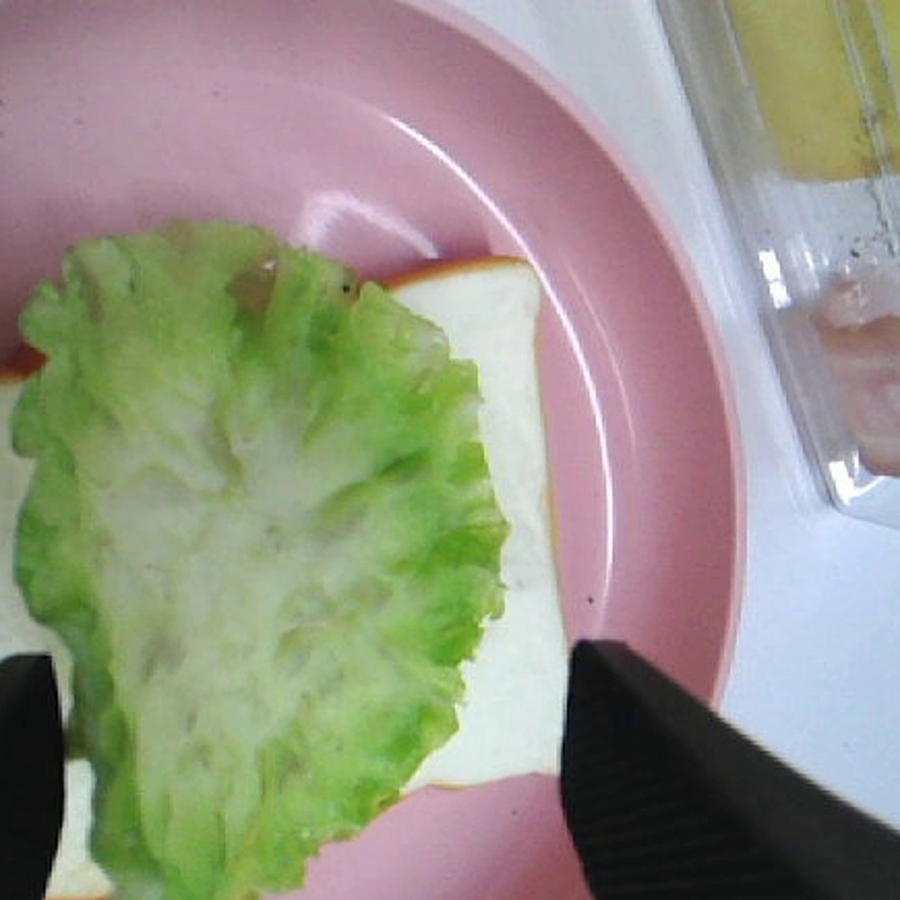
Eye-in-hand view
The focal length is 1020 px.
Please report the left/right offset of the lettuce from the gripper.
0.7 cm left
how far forward along the approach axis is the lettuce relative to the finger tips
(1) 9.6 cm (2) 5.5 cm
(2)
